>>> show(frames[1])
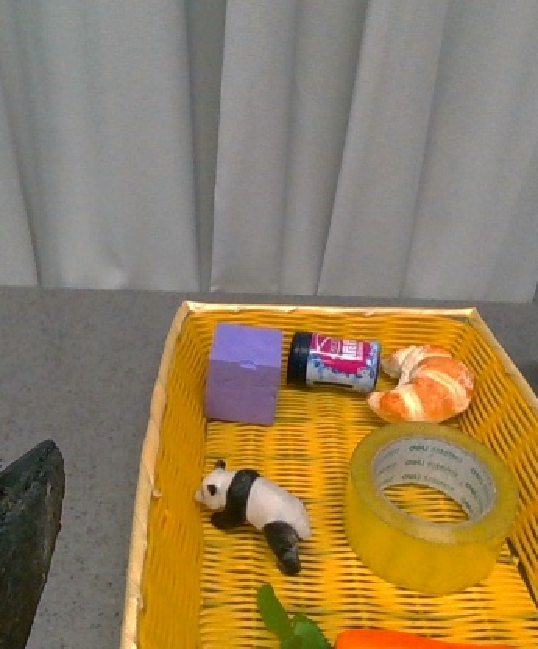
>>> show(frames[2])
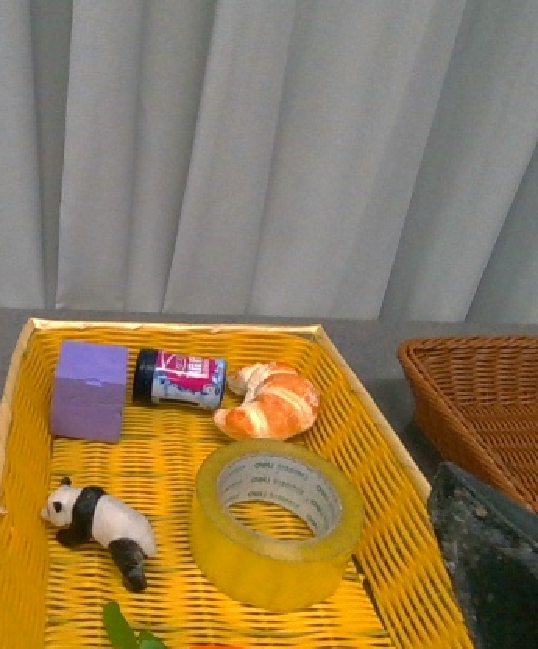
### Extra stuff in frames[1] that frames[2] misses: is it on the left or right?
Left.

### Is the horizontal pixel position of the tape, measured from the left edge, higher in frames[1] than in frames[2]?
Yes.

